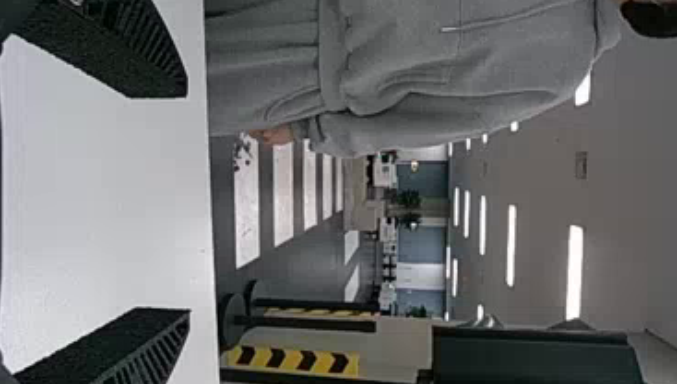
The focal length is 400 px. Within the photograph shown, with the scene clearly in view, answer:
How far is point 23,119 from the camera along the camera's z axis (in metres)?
0.33

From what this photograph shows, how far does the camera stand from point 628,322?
9.629 ft

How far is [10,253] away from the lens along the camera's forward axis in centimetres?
32.2

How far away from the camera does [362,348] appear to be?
8.179 feet

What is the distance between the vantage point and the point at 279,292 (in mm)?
3401

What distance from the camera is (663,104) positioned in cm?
261.8

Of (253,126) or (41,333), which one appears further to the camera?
(253,126)

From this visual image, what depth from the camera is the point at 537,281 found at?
497.5 cm

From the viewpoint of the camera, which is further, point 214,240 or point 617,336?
point 214,240

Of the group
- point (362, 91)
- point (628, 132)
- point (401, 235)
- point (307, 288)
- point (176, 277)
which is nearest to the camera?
point (176, 277)

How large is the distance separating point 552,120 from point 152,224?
16.308ft

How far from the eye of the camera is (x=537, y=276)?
4981 mm

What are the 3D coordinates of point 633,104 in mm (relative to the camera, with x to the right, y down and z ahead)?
(2176, -647, 2957)

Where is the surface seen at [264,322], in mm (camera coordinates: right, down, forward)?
(-439, 774, 2359)

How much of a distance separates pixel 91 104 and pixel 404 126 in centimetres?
51.3

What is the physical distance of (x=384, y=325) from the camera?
9.356 ft

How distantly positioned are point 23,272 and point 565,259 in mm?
4652

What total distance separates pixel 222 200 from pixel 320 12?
1.81 metres

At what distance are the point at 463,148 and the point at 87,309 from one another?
34.926 feet

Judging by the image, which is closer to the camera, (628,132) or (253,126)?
(253,126)

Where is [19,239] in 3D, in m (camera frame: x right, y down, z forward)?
(-0.266, 0.039, 0.328)

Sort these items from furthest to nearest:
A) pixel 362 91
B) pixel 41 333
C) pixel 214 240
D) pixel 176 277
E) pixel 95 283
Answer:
pixel 214 240
pixel 362 91
pixel 176 277
pixel 95 283
pixel 41 333

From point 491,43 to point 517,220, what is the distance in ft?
19.16
